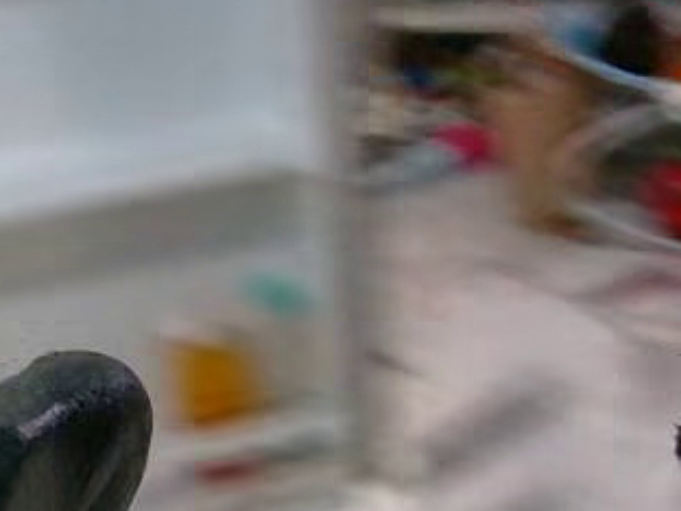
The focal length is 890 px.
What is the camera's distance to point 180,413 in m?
0.68

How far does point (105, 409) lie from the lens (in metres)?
0.09

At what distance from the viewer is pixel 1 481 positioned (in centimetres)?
6.8

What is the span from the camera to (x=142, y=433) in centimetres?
10.4

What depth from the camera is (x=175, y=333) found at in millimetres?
645
